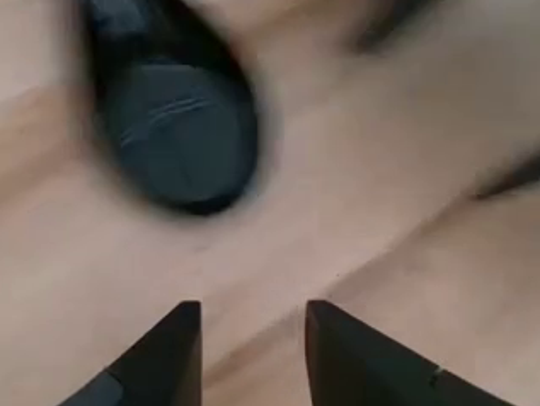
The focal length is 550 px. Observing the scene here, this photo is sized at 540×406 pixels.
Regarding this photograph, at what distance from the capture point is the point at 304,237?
6.21 inches

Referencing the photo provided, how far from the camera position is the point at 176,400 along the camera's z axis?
6.8cm

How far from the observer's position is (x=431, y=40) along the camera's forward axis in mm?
187

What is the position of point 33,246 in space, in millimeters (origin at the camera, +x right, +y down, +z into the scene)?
(-63, 11, 140)

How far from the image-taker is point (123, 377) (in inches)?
2.75

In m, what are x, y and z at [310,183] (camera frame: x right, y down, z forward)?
(0.011, -0.006, 0.163)

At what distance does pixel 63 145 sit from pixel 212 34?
5.5 centimetres

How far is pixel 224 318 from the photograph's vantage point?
0.480 ft

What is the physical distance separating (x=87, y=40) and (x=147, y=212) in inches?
2.12

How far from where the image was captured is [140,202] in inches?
5.92

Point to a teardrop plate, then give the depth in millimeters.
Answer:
[160,110], 157 millimeters

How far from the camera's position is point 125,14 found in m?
0.160

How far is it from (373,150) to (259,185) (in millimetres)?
37

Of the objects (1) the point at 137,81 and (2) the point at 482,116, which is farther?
(2) the point at 482,116

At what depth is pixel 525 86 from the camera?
0.190 m

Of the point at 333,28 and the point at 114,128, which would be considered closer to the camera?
the point at 114,128

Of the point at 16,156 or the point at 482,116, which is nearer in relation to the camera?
the point at 16,156

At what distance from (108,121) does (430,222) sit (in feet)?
0.321
